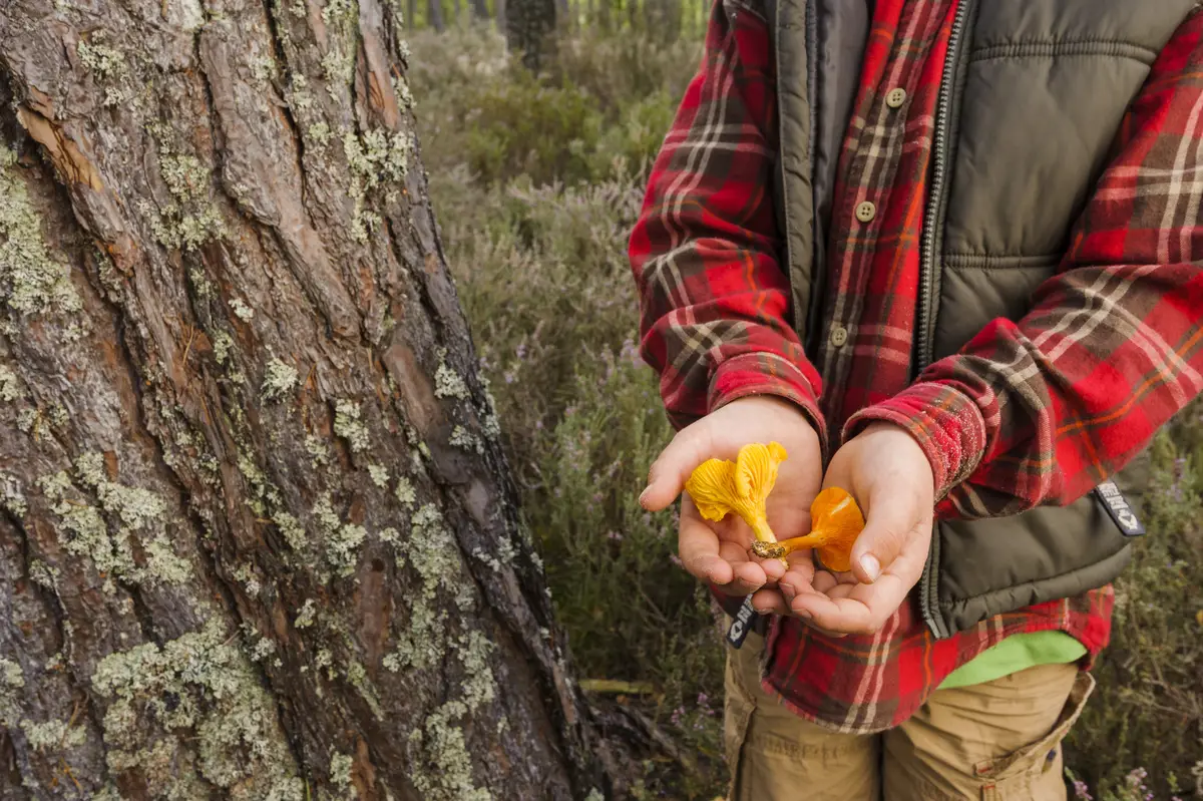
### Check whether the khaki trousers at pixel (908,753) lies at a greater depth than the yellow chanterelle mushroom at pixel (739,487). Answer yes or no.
Yes.

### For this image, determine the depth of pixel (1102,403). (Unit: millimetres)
676

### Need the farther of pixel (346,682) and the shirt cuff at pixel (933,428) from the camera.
pixel (346,682)

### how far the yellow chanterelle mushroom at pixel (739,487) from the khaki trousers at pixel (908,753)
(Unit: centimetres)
36.7

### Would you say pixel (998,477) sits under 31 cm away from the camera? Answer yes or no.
No.

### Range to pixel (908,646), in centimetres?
79.8

